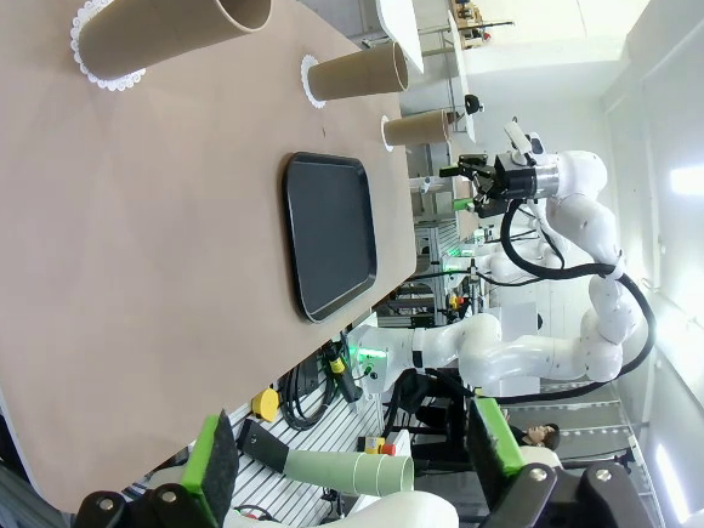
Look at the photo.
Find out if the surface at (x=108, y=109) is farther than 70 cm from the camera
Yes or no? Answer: no
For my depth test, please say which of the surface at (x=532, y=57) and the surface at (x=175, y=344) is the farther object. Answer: the surface at (x=532, y=57)
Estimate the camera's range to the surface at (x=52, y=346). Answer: roughly 28 cm
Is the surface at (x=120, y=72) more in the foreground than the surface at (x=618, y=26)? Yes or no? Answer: yes
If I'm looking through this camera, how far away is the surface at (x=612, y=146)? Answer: roughly 484 cm
